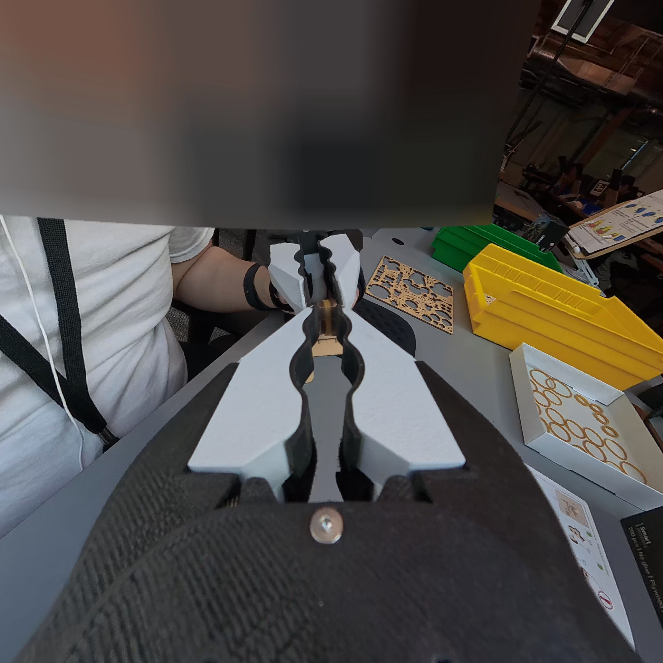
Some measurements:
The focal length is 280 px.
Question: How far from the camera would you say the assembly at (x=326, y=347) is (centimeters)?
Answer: 16.1 centimeters

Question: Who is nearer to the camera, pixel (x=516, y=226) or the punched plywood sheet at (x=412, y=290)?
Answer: the punched plywood sheet at (x=412, y=290)

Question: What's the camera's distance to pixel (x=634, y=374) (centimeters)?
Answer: 44.8 centimeters

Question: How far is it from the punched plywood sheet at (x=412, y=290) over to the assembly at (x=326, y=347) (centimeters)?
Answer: 42.1 centimeters

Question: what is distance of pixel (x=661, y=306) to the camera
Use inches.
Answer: 90.6 inches

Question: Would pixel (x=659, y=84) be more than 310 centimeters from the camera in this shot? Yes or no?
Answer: yes

